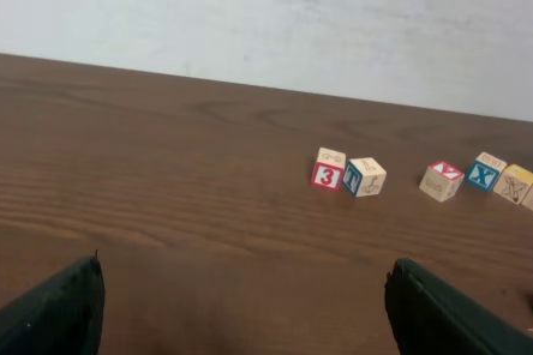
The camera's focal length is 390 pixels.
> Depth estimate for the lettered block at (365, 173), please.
approximately 39.4 centimetres
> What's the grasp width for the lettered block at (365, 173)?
approximately 4.1 centimetres
